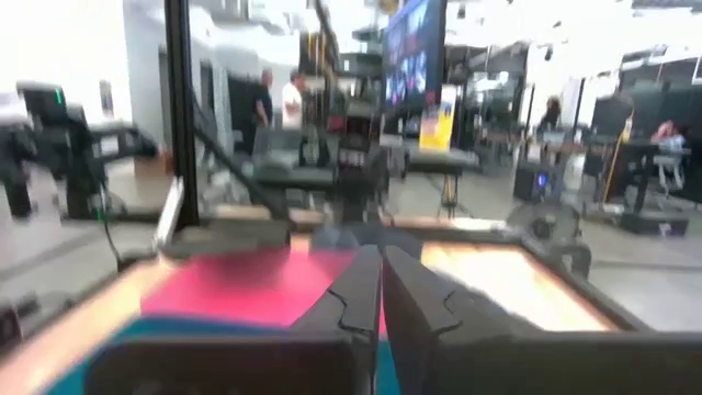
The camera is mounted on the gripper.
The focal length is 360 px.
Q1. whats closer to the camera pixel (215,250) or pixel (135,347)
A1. Pixel (135,347).

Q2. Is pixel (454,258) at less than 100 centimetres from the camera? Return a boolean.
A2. True

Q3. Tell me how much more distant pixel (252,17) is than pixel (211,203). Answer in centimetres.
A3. 317.7 centimetres.

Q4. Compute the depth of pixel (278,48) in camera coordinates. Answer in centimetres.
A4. 420.1 centimetres.

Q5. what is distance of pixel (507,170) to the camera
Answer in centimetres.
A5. 448.1 centimetres.

